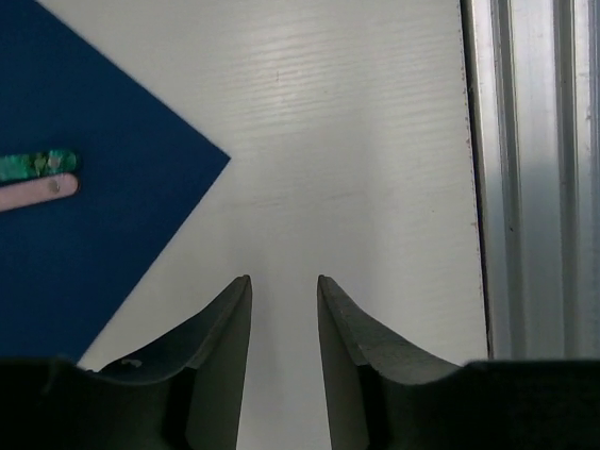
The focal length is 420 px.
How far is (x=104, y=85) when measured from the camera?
0.689 feet

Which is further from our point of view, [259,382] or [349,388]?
[259,382]

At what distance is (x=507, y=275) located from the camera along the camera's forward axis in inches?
8.93

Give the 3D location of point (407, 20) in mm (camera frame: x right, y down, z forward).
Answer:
(52, -99, 206)

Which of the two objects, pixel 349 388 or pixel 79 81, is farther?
pixel 79 81

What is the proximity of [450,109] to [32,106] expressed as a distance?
215 mm

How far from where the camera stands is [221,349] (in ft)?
0.32

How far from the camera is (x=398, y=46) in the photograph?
0.684 ft

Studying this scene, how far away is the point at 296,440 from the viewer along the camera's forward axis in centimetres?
25.1

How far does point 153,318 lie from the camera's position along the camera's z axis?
0.23 meters

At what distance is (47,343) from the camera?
0.781 ft

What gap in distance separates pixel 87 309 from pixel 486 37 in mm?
256

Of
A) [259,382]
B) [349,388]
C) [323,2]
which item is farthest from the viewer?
[259,382]

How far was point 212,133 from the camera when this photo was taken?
0.706 feet

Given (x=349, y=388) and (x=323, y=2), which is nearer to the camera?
(x=349, y=388)

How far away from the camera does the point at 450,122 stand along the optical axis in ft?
0.71

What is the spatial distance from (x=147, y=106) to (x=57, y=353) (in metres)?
0.15

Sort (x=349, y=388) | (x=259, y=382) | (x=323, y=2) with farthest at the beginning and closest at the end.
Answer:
(x=259, y=382), (x=323, y=2), (x=349, y=388)

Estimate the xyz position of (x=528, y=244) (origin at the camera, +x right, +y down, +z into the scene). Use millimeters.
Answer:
(121, 10, 223)

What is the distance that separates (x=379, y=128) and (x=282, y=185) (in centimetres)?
5.8

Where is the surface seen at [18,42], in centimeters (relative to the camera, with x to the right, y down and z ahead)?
(-14.1, -9.2, 20.6)

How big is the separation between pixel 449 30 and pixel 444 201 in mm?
84

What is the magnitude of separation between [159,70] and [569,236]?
0.755 feet
